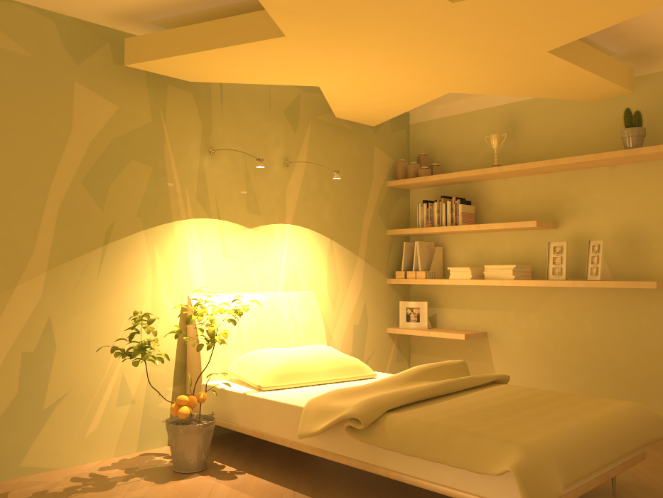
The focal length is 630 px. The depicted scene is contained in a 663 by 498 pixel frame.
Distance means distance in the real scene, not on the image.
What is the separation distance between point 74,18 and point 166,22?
0.49m

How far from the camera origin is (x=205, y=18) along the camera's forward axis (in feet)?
11.3

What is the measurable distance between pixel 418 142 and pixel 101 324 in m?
3.02

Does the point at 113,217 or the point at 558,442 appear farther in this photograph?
the point at 113,217

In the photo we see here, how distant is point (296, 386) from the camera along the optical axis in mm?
3505

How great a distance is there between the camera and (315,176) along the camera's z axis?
4.63m

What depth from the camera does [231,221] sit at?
4.11 m

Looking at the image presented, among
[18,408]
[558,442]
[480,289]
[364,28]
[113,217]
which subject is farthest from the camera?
[480,289]

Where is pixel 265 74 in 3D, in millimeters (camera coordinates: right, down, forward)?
(-376, -995, 3596)

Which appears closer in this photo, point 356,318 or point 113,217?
point 113,217

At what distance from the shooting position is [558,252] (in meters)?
4.24

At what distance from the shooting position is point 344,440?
282cm

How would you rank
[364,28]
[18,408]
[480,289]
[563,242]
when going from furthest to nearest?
[480,289], [563,242], [18,408], [364,28]

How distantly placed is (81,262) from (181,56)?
122 cm

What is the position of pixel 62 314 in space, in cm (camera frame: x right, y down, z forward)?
(-142, 34, 335)

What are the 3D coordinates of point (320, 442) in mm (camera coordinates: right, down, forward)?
(-52, 897, 2935)

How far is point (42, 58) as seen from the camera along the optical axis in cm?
331

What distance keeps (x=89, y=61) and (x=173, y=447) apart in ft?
6.96

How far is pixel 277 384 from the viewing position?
11.3 ft

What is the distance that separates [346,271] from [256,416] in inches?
69.7

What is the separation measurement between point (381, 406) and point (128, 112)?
7.27 ft

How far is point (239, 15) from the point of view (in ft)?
10.3

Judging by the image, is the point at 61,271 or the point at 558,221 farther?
the point at 558,221
